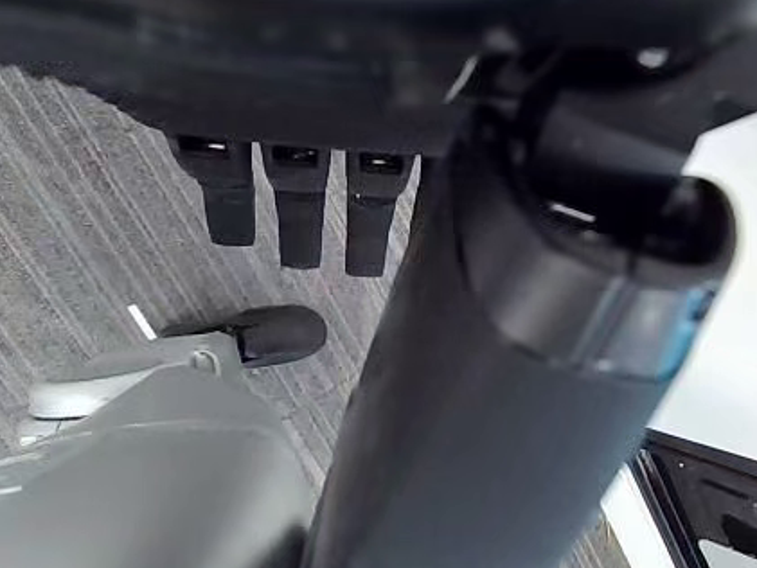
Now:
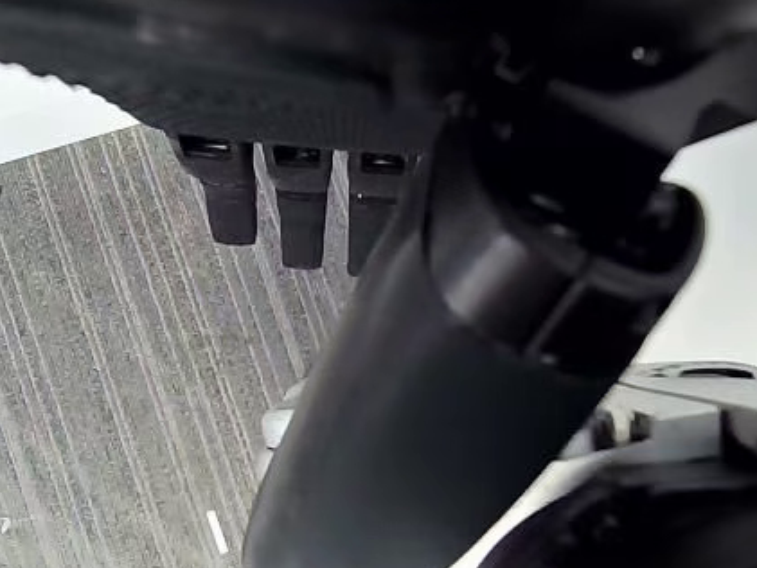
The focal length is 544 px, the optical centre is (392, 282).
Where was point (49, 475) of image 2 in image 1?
out of view
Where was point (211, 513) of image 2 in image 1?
[131, 305]
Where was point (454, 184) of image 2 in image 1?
on the gripper
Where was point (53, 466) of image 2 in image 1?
out of view
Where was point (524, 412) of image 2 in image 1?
on the gripper
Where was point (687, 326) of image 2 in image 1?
hidden
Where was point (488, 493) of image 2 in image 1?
on the gripper
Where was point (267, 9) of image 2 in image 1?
on the gripper
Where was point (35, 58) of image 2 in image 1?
on the gripper
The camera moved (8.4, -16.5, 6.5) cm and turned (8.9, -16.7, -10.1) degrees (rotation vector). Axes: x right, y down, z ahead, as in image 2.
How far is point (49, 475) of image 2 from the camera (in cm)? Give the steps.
Same point in image 1: out of view, so can't triangulate
Estimated depth ≈ 58.8 cm
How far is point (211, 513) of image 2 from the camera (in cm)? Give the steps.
Same point in image 1: (131, 305)
Lens distortion: small
With the camera's turn undone = (131, 305) rotated by (-8.9, 16.7, 10.1) degrees = (297, 355)
Disparity in y = 355 - 513 = -158 px
Pixels from centre = 355 - 282 = 73 px
Depth = (focal length × move down - pixels from centre × move ahead) / disparity = (544 × (-16.5) - 73 × 6.5) / (-158) = (-8976 - 474.5) / (-158) = -9450.5 / (-158) = 59.8 cm
